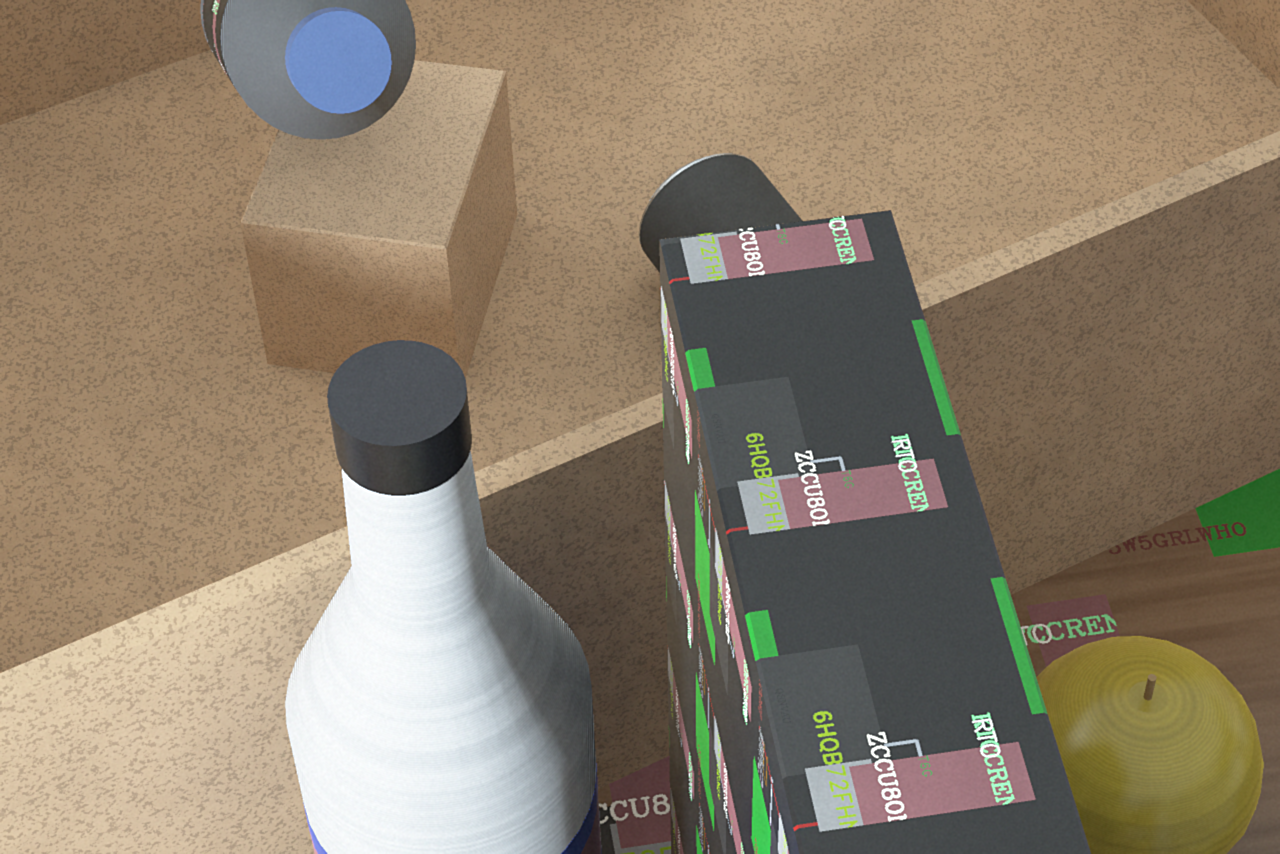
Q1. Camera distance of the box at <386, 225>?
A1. The camera is 906 millimetres from the box at <386, 225>.

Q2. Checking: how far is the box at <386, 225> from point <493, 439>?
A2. The distance is about 89 millimetres.

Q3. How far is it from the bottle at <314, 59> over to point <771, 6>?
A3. I'd say 362 millimetres.

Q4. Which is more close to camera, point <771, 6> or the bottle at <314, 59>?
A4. It's the bottle at <314, 59>.

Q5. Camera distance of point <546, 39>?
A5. The depth is 1079 millimetres.

